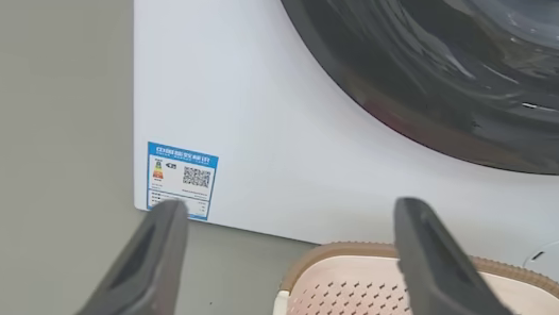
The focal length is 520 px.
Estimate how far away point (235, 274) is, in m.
0.534
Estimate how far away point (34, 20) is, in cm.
73.7
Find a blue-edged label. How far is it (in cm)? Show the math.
Location: (180, 178)
Edges: (148, 175), (212, 188)
Size in the image = sqrt((212 - 148)^2 + (188 - 175)^2) = 65 px
True size ≈ 6.6 cm
Distance = focal length * true size / size in the image = 520 * 6.6 / 65 = 52.8 cm
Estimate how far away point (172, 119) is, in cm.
46.6
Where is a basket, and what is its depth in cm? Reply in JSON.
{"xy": [345, 282], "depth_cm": 45.7}
